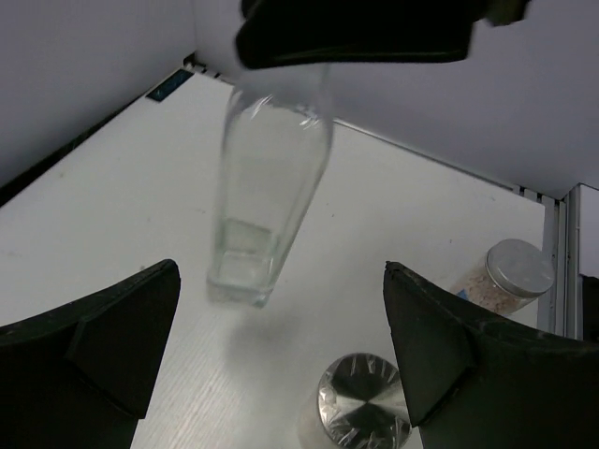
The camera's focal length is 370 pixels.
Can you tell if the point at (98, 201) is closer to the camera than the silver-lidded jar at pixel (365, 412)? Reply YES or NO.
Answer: NO
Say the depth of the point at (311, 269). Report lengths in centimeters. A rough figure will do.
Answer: 48 centimeters
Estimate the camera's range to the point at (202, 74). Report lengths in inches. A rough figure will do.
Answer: 29 inches
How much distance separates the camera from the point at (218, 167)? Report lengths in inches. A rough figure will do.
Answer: 22 inches
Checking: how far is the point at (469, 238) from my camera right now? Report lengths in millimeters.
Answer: 535 millimeters
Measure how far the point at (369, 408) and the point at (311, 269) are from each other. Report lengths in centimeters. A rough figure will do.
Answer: 24 centimeters
